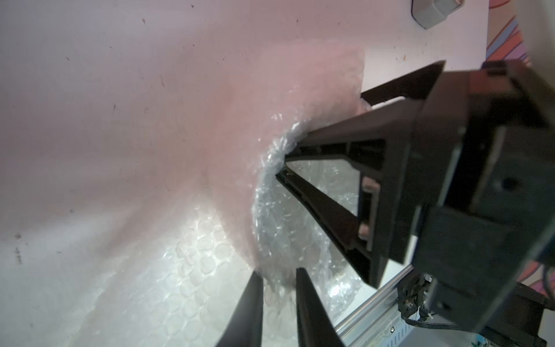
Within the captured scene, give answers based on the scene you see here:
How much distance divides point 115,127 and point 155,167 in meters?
0.033

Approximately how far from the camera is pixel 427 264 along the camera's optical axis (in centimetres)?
6.9

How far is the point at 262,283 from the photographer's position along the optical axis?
8.5cm

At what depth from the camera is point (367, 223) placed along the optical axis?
0.082 m

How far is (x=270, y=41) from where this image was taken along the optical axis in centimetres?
17.3

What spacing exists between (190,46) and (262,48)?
6.0cm

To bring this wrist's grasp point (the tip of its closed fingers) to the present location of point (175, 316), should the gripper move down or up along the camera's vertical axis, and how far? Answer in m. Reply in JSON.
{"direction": "down", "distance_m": 0.061}

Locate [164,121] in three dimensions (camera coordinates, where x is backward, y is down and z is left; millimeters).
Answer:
(-140, -33, 81)

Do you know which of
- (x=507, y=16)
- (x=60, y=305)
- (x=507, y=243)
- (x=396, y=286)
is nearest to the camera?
(x=507, y=243)

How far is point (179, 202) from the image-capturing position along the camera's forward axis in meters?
0.151

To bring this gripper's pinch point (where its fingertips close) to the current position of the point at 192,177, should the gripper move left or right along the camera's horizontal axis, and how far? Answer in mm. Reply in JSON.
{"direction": "left", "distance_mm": 67}

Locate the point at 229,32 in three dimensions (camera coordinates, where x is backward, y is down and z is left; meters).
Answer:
(-0.155, -0.104, 0.038)

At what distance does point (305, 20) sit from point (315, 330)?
0.733 ft

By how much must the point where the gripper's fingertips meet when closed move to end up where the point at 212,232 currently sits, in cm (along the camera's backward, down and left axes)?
(-7.1, -0.1, 5.6)

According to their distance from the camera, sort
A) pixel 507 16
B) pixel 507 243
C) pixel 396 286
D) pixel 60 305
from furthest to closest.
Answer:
pixel 507 16 → pixel 396 286 → pixel 60 305 → pixel 507 243

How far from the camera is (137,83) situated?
0.129 meters

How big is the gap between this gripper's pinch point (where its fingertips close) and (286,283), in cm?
1.1

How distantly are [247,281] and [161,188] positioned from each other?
0.370 ft

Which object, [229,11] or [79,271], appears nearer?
[79,271]

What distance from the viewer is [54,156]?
11.4 centimetres

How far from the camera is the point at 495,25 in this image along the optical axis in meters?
0.428

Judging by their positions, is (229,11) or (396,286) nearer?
(229,11)

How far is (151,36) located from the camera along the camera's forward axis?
0.131 meters

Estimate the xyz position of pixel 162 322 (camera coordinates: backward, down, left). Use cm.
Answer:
(-15.4, 11.3, 9.2)

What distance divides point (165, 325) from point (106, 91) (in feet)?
0.548

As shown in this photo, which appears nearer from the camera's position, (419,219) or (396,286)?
(419,219)

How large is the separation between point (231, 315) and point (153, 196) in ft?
0.416
